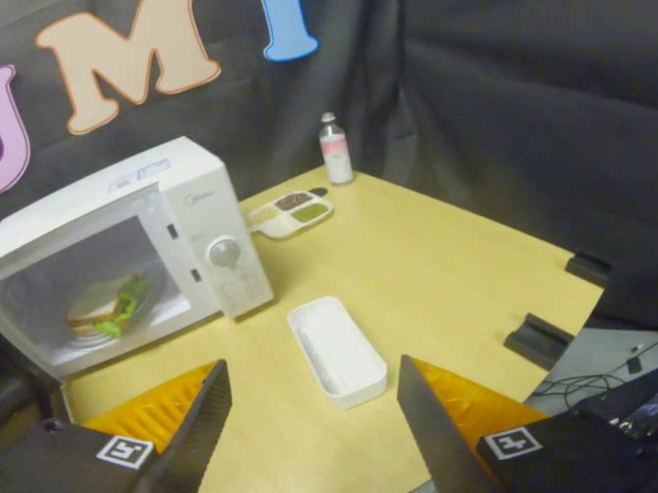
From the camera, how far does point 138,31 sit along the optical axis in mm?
458

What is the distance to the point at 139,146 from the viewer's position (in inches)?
23.79

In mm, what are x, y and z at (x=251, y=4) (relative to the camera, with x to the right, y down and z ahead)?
(-170, -645, 558)

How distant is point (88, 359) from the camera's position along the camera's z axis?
1.228ft

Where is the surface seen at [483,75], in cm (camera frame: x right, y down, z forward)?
(43.2, -51.5, 70.9)

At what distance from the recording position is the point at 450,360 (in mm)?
348

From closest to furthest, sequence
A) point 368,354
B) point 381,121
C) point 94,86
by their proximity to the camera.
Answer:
point 368,354 → point 94,86 → point 381,121

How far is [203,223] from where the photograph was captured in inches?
14.50

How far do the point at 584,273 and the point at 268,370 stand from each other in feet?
1.52

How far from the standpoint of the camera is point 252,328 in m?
0.45

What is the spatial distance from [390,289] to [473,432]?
15.55 inches

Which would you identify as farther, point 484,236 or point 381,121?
point 381,121

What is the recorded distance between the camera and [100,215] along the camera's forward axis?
1.033ft

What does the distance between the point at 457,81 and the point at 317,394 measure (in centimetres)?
92.4

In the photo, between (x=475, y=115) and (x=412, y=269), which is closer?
(x=412, y=269)

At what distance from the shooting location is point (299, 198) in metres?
0.75

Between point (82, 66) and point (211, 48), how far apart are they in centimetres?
29.8

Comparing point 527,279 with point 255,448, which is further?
point 527,279

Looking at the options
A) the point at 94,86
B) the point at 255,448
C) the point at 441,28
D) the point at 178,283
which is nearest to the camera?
the point at 255,448

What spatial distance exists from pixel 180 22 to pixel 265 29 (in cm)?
21.0

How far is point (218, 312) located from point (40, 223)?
0.31 m

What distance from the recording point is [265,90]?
0.71 metres

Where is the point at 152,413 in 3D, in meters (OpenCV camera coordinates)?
(-0.058, 0.066, 0.087)
